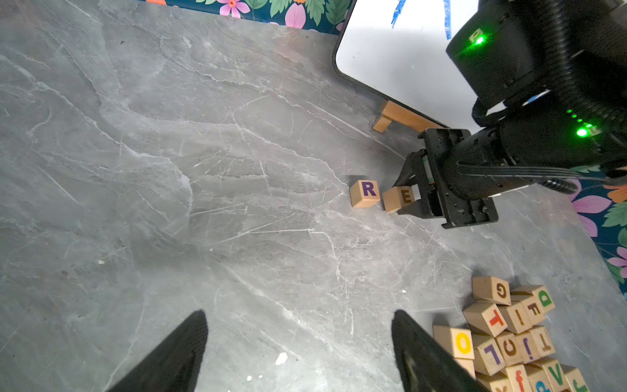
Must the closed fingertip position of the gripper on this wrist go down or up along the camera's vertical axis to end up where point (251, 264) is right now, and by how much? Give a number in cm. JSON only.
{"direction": "down", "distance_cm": 2.5}

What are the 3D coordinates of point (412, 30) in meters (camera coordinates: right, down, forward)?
(0.148, -0.212, 0.296)

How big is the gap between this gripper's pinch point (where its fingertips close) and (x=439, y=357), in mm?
51

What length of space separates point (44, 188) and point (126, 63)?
19.2cm

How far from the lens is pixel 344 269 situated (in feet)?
0.941

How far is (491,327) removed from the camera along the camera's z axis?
277 mm

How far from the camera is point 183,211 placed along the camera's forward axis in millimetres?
265

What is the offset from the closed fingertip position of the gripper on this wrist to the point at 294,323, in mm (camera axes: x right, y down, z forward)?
(-10, 85, 156)

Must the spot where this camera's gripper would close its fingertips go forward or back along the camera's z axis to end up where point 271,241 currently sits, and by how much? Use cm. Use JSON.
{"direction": "forward", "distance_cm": 18.2}

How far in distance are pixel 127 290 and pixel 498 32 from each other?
1.229 feet

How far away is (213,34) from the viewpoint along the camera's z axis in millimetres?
379

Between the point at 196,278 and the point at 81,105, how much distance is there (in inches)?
10.17

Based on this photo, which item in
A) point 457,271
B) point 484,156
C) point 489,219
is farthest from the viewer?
point 457,271

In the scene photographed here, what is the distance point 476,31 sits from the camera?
15.5cm

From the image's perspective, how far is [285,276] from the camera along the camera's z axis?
266 millimetres

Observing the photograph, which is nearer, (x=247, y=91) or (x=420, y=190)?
(x=420, y=190)

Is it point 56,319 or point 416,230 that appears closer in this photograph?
point 56,319

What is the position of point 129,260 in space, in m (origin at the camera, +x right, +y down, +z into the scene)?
(-0.185, 0.063, 0.234)

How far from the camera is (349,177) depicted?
1.120 feet

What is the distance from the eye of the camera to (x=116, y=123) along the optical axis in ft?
0.928

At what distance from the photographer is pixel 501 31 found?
0.482 feet

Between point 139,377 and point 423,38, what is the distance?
1.332 ft

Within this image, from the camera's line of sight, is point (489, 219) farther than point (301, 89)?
No

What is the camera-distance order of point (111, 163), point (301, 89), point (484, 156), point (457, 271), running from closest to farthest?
point (484, 156) → point (111, 163) → point (457, 271) → point (301, 89)

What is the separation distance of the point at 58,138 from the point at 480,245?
604 mm

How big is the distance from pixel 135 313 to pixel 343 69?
15.37 inches

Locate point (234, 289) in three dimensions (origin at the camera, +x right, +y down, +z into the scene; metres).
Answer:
(-0.078, 0.097, 0.248)
